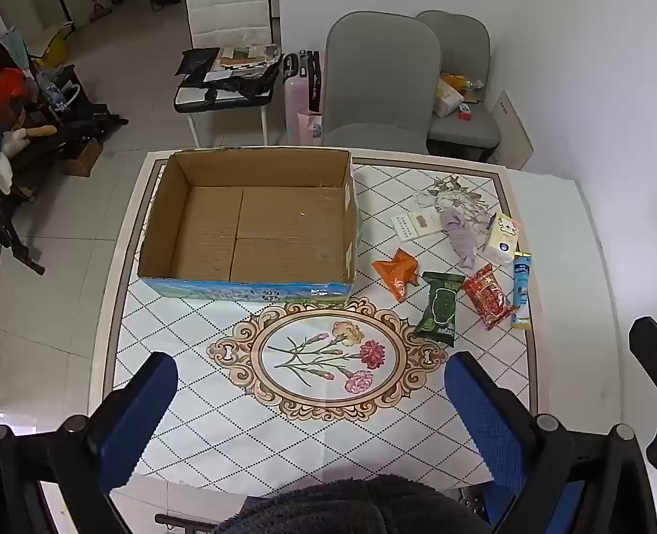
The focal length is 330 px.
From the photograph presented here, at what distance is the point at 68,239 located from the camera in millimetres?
1336

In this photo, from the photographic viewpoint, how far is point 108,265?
130.6 cm

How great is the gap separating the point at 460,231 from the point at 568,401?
17.64 inches

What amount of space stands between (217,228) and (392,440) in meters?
0.49

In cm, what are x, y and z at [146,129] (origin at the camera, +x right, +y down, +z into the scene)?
(-112.1, -84.9, 164.1)

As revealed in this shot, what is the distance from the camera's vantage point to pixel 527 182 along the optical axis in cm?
70.5

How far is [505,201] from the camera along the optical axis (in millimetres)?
674

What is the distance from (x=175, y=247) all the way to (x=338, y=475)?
0.50 metres

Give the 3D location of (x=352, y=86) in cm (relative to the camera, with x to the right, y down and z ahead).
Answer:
(8.6, -60.3, 96.4)

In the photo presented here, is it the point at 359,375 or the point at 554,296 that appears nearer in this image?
the point at 359,375

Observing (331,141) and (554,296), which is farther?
(331,141)

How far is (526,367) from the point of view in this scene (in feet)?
1.74

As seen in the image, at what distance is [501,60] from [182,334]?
1.57 metres

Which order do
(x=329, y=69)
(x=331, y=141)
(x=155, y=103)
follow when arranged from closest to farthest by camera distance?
(x=329, y=69) < (x=331, y=141) < (x=155, y=103)

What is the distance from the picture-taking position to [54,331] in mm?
1149

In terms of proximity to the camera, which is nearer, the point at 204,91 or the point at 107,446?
the point at 107,446

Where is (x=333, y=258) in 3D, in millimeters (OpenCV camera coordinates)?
(9, -15, 583)

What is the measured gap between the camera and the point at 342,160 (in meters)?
0.57

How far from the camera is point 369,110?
3.434 feet

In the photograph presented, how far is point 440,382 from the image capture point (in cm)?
51.6

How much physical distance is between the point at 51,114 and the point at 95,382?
6.373ft

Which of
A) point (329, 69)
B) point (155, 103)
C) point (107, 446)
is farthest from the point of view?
point (155, 103)

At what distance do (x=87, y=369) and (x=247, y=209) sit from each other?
1.20 m
